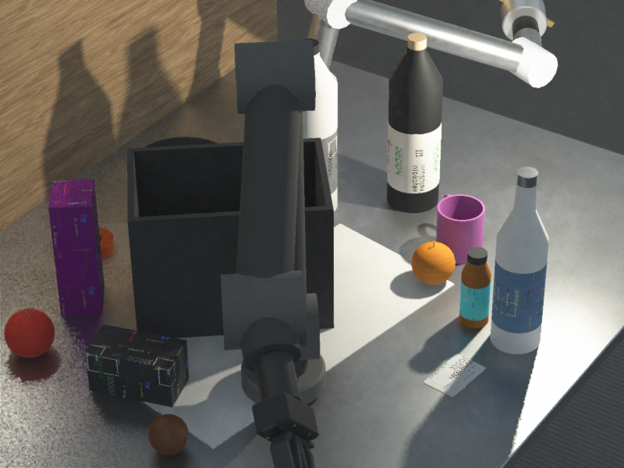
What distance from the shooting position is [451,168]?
3.00 m

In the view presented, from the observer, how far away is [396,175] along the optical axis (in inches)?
112.74

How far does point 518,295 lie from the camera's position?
99.16 inches

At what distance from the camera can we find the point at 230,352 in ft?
8.49

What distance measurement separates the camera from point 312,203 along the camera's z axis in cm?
272.9

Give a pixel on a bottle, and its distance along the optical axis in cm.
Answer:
[520,272], 249.5 cm

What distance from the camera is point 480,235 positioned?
2.76 metres

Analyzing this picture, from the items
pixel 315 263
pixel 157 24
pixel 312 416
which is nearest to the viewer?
pixel 312 416

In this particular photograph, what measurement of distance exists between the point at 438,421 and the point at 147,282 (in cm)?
47.8

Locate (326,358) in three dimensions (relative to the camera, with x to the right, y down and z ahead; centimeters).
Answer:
(2.2, 18.6, 257.4)

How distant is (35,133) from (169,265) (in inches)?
18.08

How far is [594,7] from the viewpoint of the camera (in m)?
5.33

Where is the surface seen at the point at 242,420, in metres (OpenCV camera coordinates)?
(-0.099, 0.267, 2.462)

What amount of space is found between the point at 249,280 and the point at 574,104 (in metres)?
2.88

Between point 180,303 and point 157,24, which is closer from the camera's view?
point 180,303

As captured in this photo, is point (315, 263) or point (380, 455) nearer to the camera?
point (380, 455)

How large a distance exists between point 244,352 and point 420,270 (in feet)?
2.11

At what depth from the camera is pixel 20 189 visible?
2.88 m
